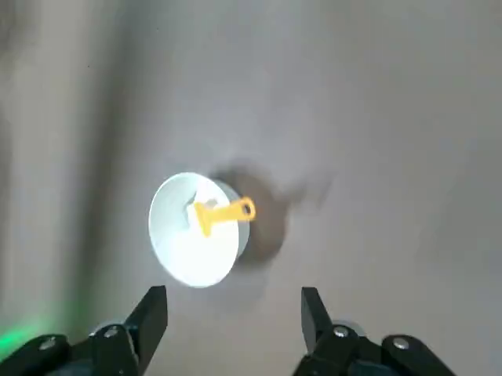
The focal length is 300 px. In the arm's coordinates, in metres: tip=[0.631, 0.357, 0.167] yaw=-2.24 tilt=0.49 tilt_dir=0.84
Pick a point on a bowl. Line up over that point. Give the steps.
Bowl: at (195, 231)
Going straight down, the gripper lands at: (321, 231)
Error right in the picture ≈ -0.144 m
Error up in the picture ≈ -0.011 m
Picture right, in the arm's axes = (cos(yaw), sin(yaw)) = (cos(-2.24), sin(-2.24)) = (-0.620, -0.784)
Picture up, in the arm's axes = (-sin(yaw), cos(yaw)) = (0.784, -0.620)
Move = error right × picture right + error up × picture up = -0.144 × (-0.620, -0.784) + (-0.011) × (0.784, -0.620) = (0.081, 0.120) m
Goal = tip + move = (0.631, 0.357) + (0.081, 0.120) = (0.712, 0.477) m
Distance to move = √(0.081² + 0.120²) = 0.145 m
Lined up to begin with (within 0.02 m)? 0.145 ≥ 0.02, so no
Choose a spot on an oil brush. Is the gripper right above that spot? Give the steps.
Oil brush: at (223, 211)
Going straight down, the gripper lands at: (321, 231)
Error right in the picture ≈ -0.083 m
Error up in the picture ≈ 0.021 m
Picture right, in the arm's axes = (cos(yaw), sin(yaw)) = (cos(-2.24), sin(-2.24)) = (-0.620, -0.784)
Picture up, in the arm's axes = (-sin(yaw), cos(yaw)) = (0.784, -0.620)
Move = error right × picture right + error up × picture up = -0.083 × (-0.620, -0.784) + 0.021 × (0.784, -0.620) = (0.068, 0.052) m
Goal = tip + move = (0.631, 0.357) + (0.068, 0.052) = (0.699, 0.409) m
Distance to move = √(0.068² + 0.052²) = 0.086 m
Lined up (within 0.02 m)? 0.086 ≥ 0.02, so no
